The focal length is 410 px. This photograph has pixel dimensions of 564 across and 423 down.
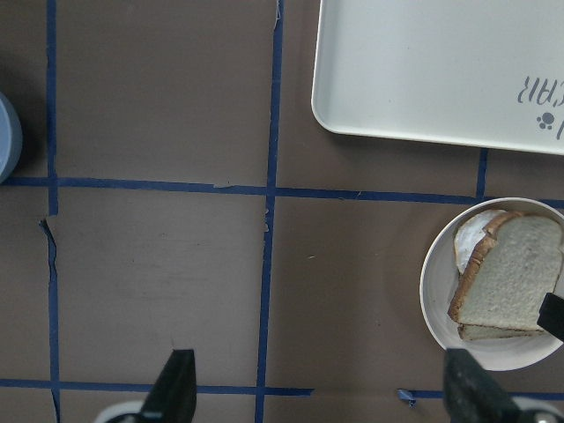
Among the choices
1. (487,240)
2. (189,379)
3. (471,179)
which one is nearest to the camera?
(189,379)

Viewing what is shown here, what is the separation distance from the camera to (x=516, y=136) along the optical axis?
1.524 feet

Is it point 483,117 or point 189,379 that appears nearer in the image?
point 189,379

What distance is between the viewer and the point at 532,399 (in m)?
0.508

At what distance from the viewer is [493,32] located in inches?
17.69

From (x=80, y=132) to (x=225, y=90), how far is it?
0.165 metres

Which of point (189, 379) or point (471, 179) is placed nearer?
point (189, 379)

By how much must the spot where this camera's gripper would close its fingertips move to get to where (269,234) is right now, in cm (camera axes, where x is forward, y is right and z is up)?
(30.8, -3.1, 3.1)

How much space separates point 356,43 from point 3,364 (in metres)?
0.548

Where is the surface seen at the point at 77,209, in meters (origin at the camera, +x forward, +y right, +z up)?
(0.457, -0.233, 0.002)

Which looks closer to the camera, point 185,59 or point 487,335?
point 185,59

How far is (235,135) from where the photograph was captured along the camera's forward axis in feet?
1.488

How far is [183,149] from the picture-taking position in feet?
1.487

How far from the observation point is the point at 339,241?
473 millimetres

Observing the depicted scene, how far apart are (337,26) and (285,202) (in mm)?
199

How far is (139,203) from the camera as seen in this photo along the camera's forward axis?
18.06 inches

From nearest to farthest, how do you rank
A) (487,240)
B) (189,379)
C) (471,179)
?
(189,379) < (487,240) < (471,179)

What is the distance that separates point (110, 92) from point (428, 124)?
353mm

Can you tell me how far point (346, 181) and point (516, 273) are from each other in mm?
218

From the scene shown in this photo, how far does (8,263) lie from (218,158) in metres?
0.267

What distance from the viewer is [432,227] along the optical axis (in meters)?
0.476

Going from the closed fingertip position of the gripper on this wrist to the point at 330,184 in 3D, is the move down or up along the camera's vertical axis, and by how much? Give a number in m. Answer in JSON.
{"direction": "up", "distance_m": 0.088}

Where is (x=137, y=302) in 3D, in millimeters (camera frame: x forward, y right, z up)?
(473, -172, -107)

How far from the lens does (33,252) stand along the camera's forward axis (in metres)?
0.461

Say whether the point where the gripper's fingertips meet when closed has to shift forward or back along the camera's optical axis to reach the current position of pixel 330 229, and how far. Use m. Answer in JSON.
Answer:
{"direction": "forward", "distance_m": 0.310}

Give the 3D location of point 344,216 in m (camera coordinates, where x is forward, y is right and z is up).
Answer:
(0.469, 0.067, -0.006)

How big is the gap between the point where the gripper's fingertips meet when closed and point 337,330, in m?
0.340
